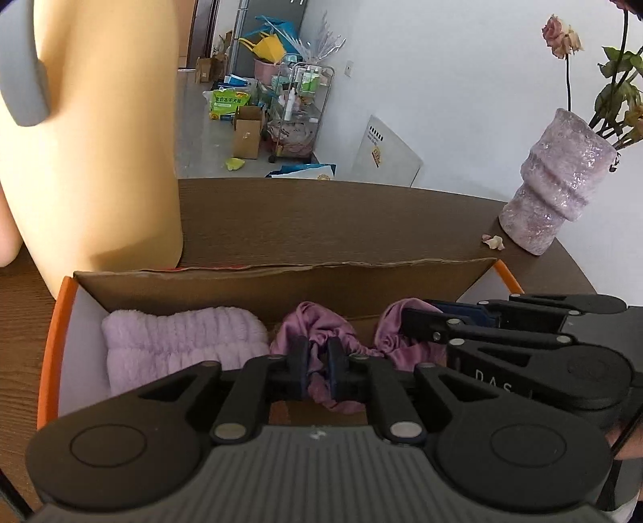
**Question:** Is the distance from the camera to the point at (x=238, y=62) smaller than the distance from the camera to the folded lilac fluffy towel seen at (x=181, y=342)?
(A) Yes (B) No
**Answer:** B

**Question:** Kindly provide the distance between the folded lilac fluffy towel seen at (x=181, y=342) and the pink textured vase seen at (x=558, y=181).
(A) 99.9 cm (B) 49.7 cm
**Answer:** B

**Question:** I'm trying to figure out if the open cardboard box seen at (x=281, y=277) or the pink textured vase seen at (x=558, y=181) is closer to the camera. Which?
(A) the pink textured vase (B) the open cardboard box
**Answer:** B

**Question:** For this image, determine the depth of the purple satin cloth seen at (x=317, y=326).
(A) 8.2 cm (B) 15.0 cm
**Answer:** B

